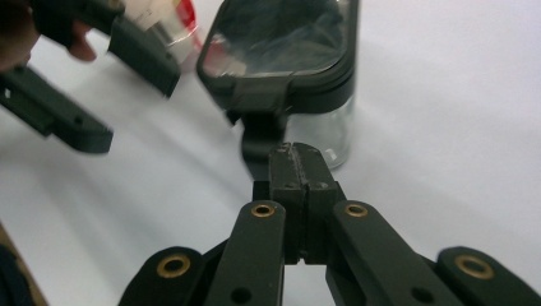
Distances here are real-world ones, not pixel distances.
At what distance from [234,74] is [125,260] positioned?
0.149m

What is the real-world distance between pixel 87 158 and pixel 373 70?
25.2 cm

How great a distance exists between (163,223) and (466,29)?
0.867ft

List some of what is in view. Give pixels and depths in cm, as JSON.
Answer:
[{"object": "hanging latch", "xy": [259, 137], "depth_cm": 10.4}]

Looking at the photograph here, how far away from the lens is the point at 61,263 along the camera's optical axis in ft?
0.649

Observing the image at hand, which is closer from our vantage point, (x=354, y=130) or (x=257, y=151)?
(x=257, y=151)

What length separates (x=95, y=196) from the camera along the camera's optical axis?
0.220m

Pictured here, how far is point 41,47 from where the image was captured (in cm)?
35.5

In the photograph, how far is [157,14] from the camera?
20.9 centimetres

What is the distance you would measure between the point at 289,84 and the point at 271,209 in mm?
62

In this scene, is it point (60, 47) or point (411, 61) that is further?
point (60, 47)

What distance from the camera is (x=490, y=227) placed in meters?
0.142

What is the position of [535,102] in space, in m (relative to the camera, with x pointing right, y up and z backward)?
(0.161, 0.031, -0.167)

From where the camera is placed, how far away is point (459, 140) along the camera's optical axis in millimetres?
168

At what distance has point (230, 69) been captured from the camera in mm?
126

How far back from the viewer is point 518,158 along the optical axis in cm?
15.4

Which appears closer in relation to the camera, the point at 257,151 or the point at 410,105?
the point at 257,151

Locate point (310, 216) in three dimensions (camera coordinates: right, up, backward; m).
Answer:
(0.012, -0.018, -0.078)
